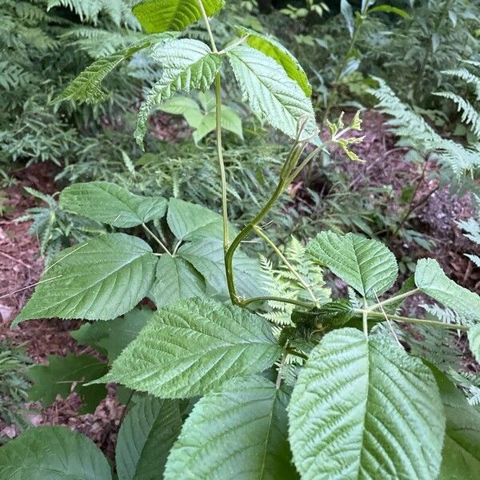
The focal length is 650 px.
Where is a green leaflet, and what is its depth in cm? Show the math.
Position in the image: (195, 350)
Edges: (101, 380), (270, 332)
Apparent size = √((270 − 101)² + (380 − 332)²) = 176 px
Real size ≈ 9.9 cm
Distance from the camera = focal length × real size / apparent size = 650 × 9.9 / 176 = 36.6 cm
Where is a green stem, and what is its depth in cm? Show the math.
Position in the image: (414, 320)
Edges: (354, 310), (469, 329)
Apparent size = √((469 − 354)² + (329 − 310)²) = 117 px
Real size ≈ 6.2 cm
Distance from the camera = focal length × real size / apparent size = 650 × 6.2 / 117 = 34.4 cm
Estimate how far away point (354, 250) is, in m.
0.41
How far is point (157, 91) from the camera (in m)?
0.39
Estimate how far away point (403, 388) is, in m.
0.32
